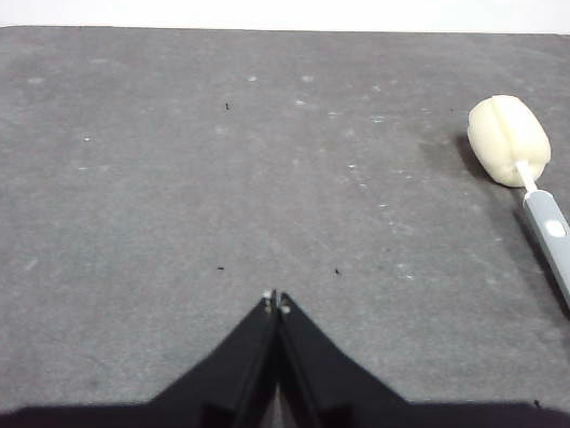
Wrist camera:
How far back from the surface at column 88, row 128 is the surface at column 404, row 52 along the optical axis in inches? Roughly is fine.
8 inches
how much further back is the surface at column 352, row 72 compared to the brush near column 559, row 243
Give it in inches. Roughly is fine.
11 inches
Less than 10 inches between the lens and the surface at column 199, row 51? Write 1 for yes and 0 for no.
0
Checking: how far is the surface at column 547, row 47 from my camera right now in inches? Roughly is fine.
27 inches
